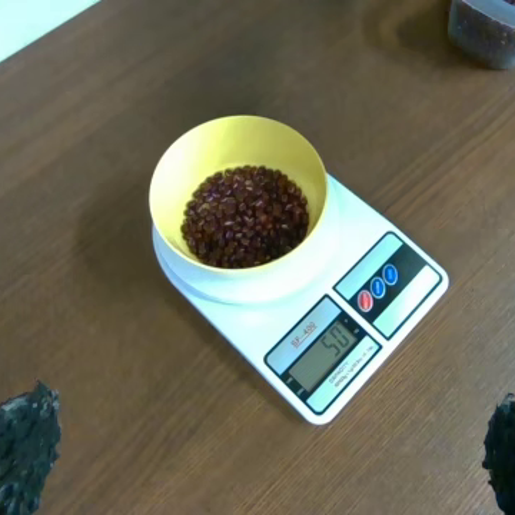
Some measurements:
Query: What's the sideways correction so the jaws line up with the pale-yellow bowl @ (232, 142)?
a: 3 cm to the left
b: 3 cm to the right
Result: a
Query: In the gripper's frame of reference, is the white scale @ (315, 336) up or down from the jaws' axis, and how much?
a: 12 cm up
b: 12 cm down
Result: b
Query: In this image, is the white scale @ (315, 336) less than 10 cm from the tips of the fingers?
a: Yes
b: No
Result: b
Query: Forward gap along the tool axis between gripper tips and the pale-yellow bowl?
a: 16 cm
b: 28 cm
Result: b
